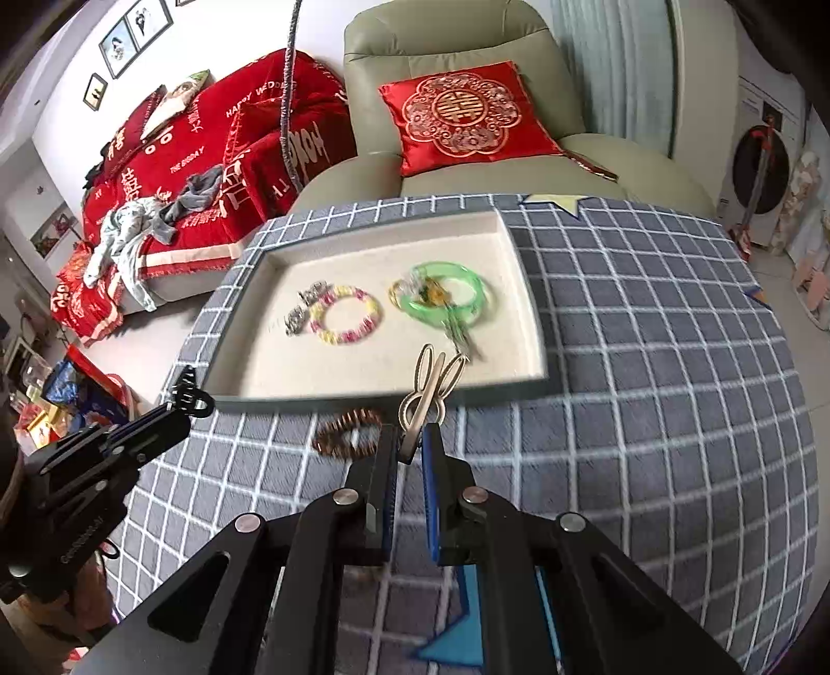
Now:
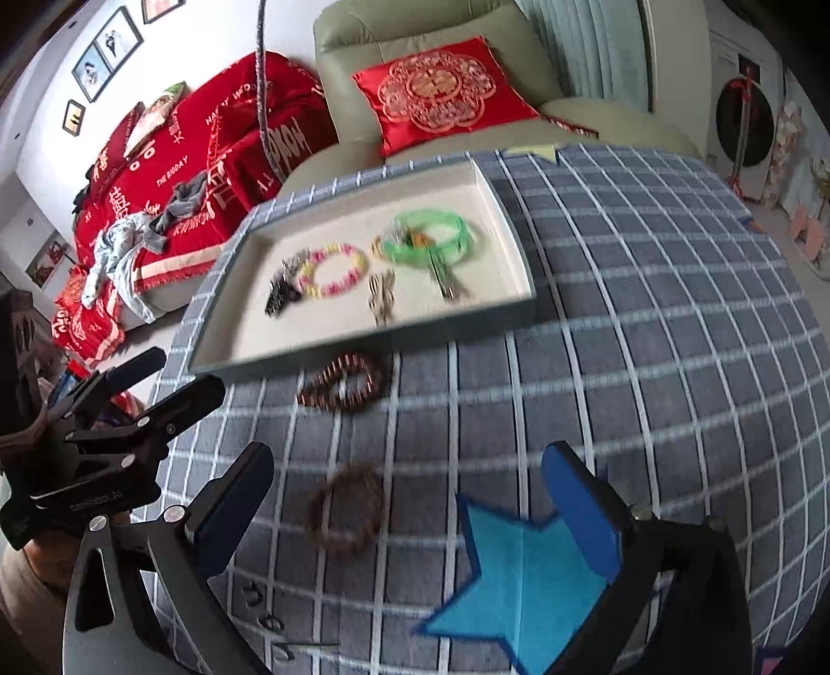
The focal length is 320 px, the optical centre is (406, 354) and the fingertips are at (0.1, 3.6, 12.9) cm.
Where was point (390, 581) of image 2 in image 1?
[390, 613]
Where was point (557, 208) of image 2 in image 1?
[573, 270]
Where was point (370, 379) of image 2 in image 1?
[382, 431]
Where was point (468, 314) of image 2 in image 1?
[480, 387]
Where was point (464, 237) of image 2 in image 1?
[480, 300]
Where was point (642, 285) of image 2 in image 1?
[644, 363]
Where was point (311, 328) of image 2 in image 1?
[325, 372]
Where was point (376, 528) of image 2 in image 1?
[380, 568]
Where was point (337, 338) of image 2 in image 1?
[352, 394]
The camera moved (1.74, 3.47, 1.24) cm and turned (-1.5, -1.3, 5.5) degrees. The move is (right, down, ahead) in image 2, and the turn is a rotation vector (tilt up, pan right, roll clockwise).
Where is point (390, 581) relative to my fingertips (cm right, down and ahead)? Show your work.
In image 1: (390, 613)
Lens distortion: too large to triangulate
Depth ~ 14.5 cm
Right of the camera ~ -0.9 cm
Down from the camera ~ 12.6 cm
From the fingertips = (right, down, depth) - fingertips = (-0.9, 12.6, 14.5) - (0.1, 3.6, 12.9) = (-1.0, 9.0, 1.6) cm
Would closing now pinch that exact spot? no
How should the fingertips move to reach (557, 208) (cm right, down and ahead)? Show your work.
In image 1: (573, 270)
Lens distortion: too large to triangulate
Depth ~ 25.9 cm
Right of the camera ~ 14.5 cm
Down from the camera ~ -13.9 cm
From the fingertips = (right, down, depth) - fingertips = (14.5, -13.9, 25.9) - (0.1, 3.6, 12.9) = (14.4, -17.5, 13.0) cm
Would closing now pinch that exact spot? no
